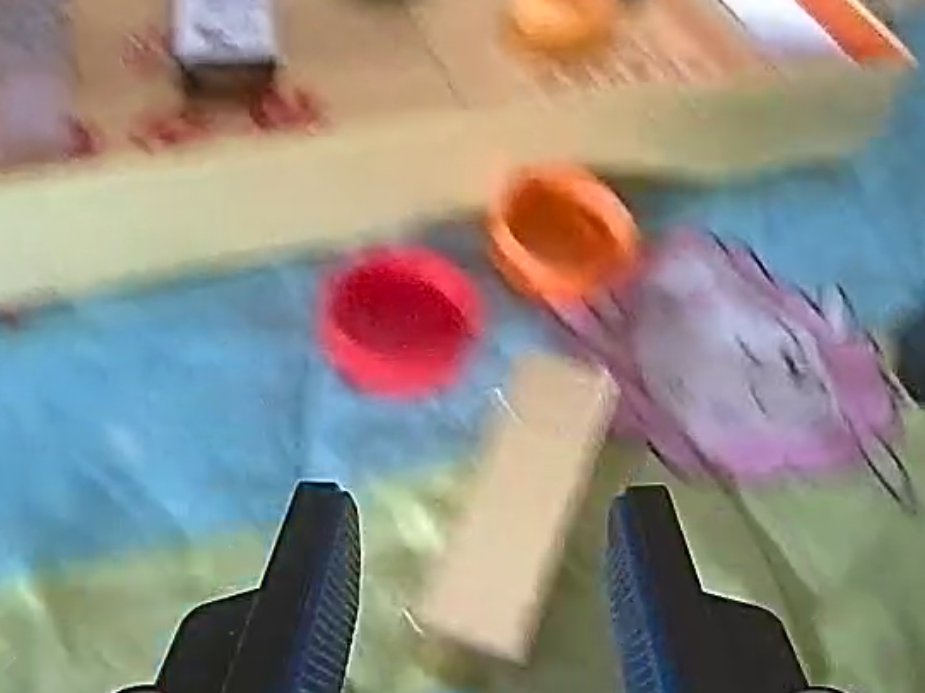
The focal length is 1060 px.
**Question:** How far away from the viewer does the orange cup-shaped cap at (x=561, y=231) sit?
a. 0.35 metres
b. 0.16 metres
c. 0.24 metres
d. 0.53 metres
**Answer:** c

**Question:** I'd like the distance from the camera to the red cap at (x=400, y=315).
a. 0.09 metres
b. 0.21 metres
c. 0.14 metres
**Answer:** b

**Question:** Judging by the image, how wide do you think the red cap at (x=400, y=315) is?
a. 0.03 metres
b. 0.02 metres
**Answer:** a

